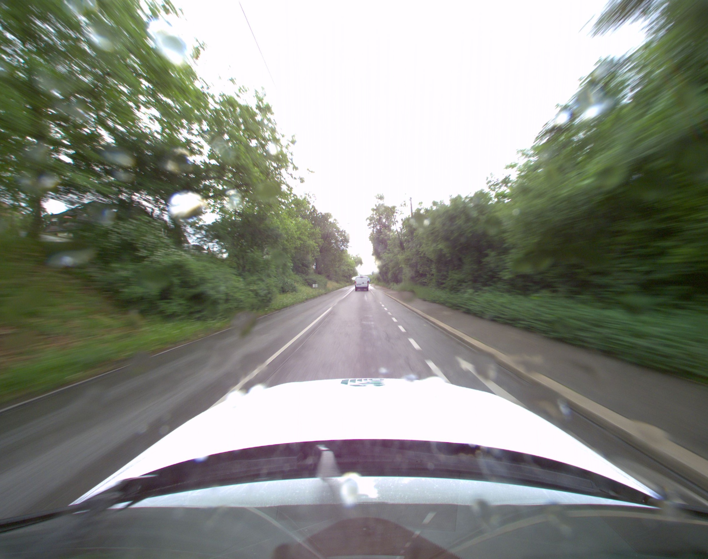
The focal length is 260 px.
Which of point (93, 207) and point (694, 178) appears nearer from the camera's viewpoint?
point (694, 178)

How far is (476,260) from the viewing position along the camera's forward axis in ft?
36.5

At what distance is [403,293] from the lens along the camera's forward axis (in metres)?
25.1

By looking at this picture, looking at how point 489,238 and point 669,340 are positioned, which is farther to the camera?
point 489,238

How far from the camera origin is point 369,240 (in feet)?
167

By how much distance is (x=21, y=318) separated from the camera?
20.3ft

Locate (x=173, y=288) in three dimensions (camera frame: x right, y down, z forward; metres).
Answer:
(-6.38, 0.37, 9.09)

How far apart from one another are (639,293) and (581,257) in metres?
1.18

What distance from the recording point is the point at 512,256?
30.1 feet

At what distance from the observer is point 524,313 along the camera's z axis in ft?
22.0

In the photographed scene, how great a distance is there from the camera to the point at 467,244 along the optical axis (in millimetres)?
11698

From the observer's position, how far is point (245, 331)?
939 cm

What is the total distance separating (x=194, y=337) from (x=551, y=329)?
971 cm

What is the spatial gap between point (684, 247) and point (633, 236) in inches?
29.5

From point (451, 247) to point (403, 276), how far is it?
789 inches

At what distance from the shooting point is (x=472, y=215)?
10.8 meters

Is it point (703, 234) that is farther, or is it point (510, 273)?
point (510, 273)

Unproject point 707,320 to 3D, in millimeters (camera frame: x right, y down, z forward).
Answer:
(5309, 647, 4040)

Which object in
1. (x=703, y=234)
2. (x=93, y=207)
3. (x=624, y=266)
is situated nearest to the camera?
(x=703, y=234)

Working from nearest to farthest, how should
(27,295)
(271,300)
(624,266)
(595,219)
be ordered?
(624,266) → (595,219) → (27,295) → (271,300)

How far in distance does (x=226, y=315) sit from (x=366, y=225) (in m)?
39.8

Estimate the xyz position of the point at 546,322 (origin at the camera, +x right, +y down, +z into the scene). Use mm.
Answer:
(4287, 1002, 6065)

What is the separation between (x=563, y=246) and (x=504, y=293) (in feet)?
8.94
